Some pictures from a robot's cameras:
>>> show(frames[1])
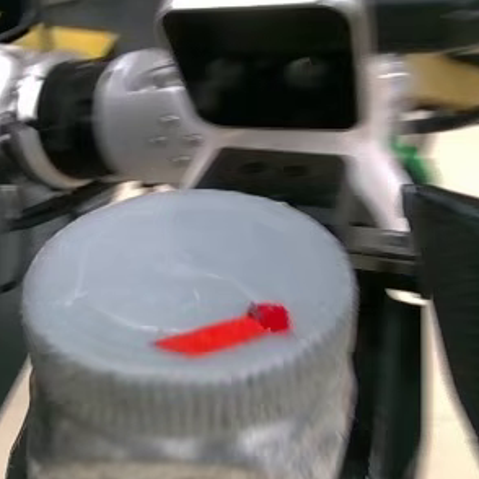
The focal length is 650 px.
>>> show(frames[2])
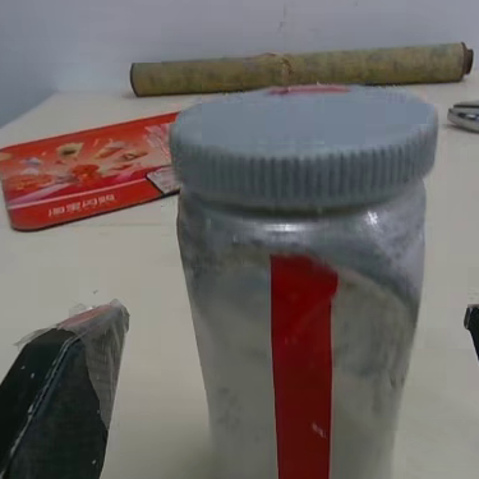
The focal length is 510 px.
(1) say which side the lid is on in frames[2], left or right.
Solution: right
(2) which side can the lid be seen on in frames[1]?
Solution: left
